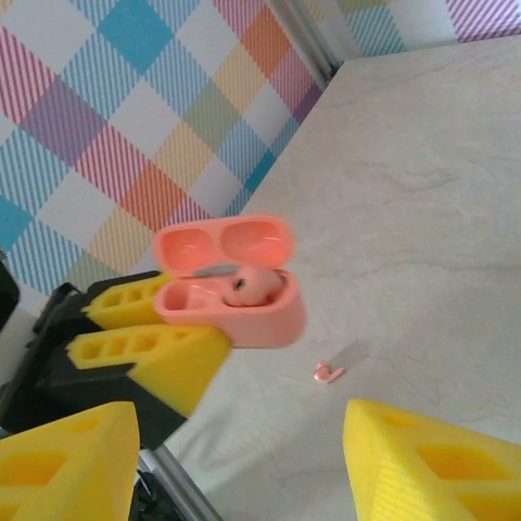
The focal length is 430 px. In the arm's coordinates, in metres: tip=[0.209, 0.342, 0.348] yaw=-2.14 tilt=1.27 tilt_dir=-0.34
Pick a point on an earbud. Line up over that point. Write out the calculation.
Earbud: at (255, 287)
Where the gripper would land: below the picture
Offset right in the picture: about -0.011 m
Offset up in the picture: about 0.060 m
Picture right, in the arm's axes = (cos(yaw), sin(yaw)) = (cos(-2.14), sin(-2.14)) = (-0.539, -0.842)
Picture up, in the arm's axes = (-sin(yaw), cos(yaw)) = (0.842, -0.539)
Move = offset right * picture right + offset up * picture up = -0.011 * (-0.539, -0.842) + 0.060 * (0.842, -0.539) = (0.056, -0.023) m
New position = tip + move = (0.209, 0.342) + (0.056, -0.023) = (0.265, 0.319) m
Length of the move = sqrt(0.056^2 + (-0.023)^2) = 0.061 m
Already lined up (within 0.02 m)? 0.061 >= 0.02, so no
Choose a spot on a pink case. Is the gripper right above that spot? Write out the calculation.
Pink case: at (188, 249)
Where the gripper would land: below the picture
Offset right in the picture: about -0.036 m
Offset up in the picture: about 0.085 m
Picture right, in the arm's axes = (cos(yaw), sin(yaw)) = (cos(-2.14), sin(-2.14)) = (-0.539, -0.842)
Picture up, in the arm's axes = (-sin(yaw), cos(yaw)) = (0.842, -0.539)
Move = offset right * picture right + offset up * picture up = -0.036 * (-0.539, -0.842) + 0.085 * (0.842, -0.539) = (0.091, -0.016) m
New position = tip + move = (0.209, 0.342) + (0.091, -0.016) = (0.300, 0.326) m
Length of the move = sqrt(0.091^2 + (-0.016)^2) = 0.092 m
Lined up (within 0.02 m)? 0.092 >= 0.02, so no
